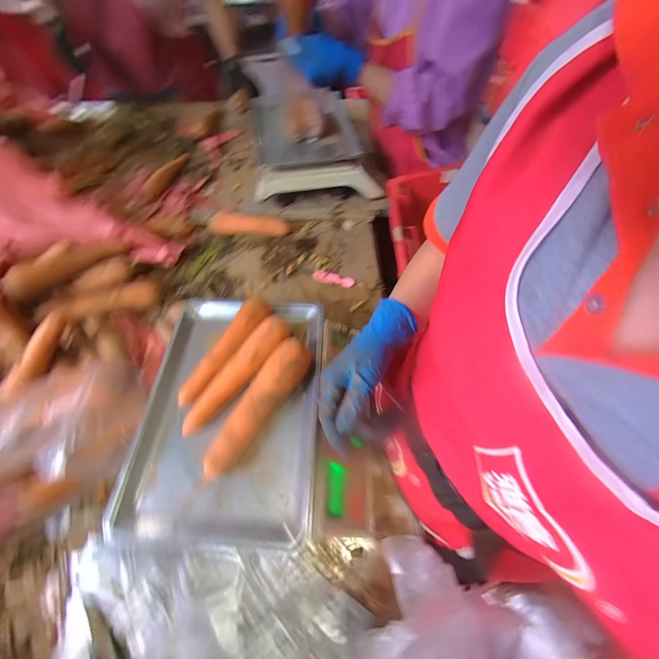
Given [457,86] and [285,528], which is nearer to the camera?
[285,528]

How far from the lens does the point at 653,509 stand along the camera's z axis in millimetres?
131

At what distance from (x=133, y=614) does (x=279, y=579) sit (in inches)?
7.57

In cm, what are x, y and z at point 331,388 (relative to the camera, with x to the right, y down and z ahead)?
(0.2, 6.0, 29.8)

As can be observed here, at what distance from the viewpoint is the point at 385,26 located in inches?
24.64

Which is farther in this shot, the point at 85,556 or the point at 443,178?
the point at 443,178

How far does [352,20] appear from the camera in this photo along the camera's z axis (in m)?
0.706

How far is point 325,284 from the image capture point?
2.099 feet

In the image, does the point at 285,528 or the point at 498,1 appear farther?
the point at 498,1

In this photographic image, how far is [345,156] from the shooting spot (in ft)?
2.198

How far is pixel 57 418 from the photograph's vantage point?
412 mm

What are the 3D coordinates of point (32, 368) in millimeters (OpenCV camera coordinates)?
(-466, 60, 458)

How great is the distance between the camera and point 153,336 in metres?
0.567

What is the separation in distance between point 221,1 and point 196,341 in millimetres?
2344

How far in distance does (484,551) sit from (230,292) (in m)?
0.598

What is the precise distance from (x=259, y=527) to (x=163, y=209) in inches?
28.89

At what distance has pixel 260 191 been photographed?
2.242 ft

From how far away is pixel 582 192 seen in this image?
0.518 feet

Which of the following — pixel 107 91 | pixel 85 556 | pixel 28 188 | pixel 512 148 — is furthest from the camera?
pixel 107 91

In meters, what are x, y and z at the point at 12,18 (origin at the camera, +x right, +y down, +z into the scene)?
(-1.435, -1.410, 1.322)

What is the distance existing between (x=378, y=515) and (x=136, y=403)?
0.423m

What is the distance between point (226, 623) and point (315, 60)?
0.935 m

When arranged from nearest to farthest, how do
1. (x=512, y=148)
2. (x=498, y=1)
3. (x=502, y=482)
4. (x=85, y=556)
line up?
(x=512, y=148)
(x=502, y=482)
(x=85, y=556)
(x=498, y=1)
